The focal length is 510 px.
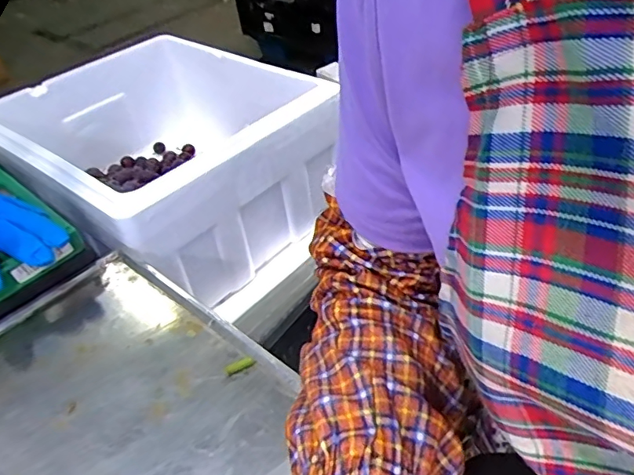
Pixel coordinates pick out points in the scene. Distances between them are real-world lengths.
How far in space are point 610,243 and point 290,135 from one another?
571mm

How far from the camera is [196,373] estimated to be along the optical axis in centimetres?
44.0

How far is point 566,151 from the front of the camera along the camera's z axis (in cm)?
14.7

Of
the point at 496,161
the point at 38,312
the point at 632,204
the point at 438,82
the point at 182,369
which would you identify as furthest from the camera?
the point at 38,312

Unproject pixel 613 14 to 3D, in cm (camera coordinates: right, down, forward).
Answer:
(7.6, -5.7, 12.8)

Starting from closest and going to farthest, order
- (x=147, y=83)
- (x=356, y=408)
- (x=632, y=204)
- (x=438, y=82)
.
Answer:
(x=632, y=204)
(x=438, y=82)
(x=356, y=408)
(x=147, y=83)

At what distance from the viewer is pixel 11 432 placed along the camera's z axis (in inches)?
16.60

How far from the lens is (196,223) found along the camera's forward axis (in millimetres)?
614

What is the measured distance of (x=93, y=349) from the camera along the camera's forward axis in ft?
1.575

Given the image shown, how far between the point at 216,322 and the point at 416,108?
335 millimetres

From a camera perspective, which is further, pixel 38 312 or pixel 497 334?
pixel 38 312

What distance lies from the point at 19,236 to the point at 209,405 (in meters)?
0.258

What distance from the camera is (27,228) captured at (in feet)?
1.703

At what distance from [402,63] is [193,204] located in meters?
0.443

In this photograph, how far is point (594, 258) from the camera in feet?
0.466

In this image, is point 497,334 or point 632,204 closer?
point 632,204

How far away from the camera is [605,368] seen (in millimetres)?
142

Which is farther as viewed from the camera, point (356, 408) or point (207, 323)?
point (207, 323)

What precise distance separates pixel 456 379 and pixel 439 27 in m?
0.199

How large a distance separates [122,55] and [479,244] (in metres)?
0.787

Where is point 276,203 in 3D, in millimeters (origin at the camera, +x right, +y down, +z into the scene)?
(-55, -47, 712)

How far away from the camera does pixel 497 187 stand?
0.163 m

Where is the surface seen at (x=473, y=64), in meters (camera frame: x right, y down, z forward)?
(0.049, -0.055, 0.160)
